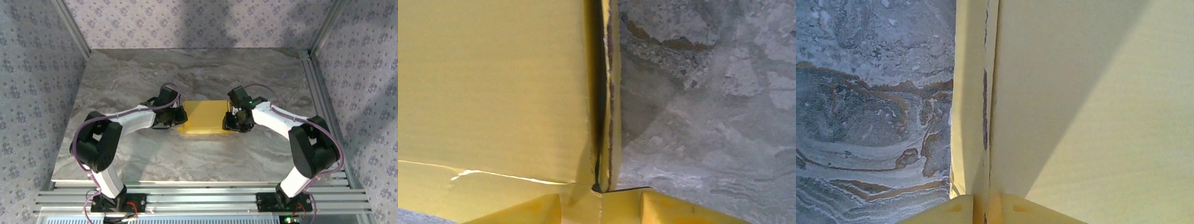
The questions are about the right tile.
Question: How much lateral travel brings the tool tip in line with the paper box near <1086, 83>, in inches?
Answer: 1.5 inches right.

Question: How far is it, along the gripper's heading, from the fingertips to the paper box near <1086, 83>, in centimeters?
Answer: That'd be 2.9 centimeters.

